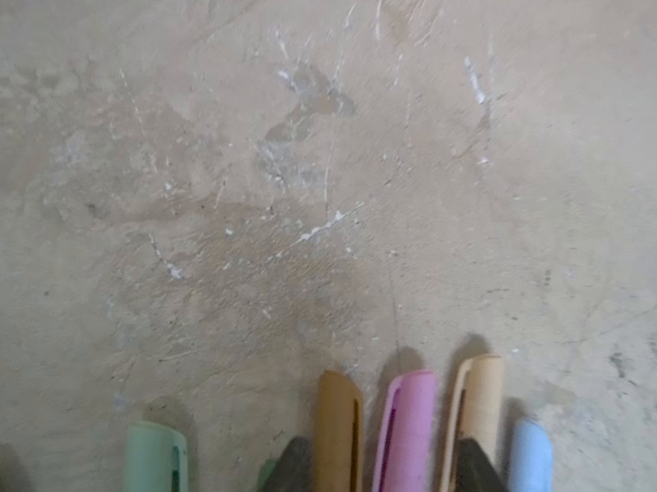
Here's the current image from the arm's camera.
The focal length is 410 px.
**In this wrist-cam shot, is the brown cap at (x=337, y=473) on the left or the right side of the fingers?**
left

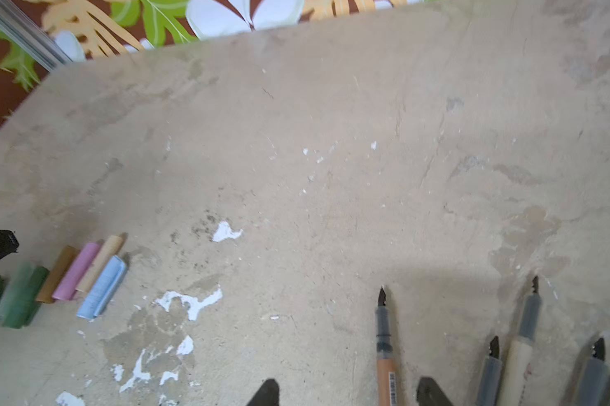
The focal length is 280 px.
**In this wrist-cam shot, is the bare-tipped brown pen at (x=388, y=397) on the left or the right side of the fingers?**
right

